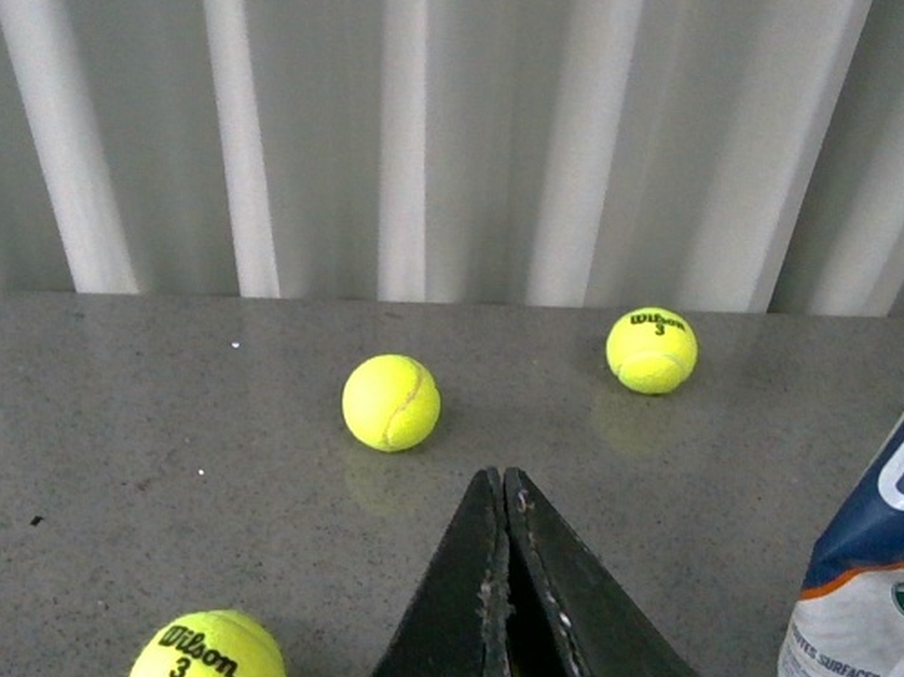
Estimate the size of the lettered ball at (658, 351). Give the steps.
Real size ~ 6.8 cm
Opposite edges: (605, 351), (696, 351)
Apparent size = 696 - 605 = 91 px
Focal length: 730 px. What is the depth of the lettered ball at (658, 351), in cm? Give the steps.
Depth = focal length * real size / apparent size = 730 * 6.8 / 91 = 54.5 cm
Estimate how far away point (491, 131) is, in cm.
61.2
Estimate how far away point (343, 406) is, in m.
0.552
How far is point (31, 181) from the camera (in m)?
0.640
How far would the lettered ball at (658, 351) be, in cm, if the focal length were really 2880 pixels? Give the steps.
Depth = focal length * real size / apparent size = 2880 * 6.8 / 91 = 215.2 cm
